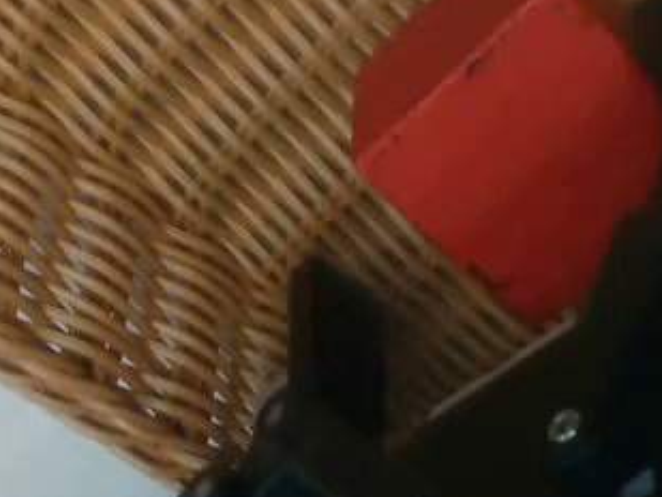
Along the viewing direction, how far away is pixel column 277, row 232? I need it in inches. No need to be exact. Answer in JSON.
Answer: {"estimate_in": 12}
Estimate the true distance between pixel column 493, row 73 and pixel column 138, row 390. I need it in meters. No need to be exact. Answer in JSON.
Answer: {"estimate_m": 0.10}
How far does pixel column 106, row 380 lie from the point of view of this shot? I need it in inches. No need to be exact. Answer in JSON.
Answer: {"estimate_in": 11}
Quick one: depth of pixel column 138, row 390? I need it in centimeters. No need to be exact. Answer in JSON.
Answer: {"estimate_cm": 28}
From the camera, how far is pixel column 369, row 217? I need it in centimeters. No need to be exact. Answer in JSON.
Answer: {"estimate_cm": 30}
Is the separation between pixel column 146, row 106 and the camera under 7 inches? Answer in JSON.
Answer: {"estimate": false}
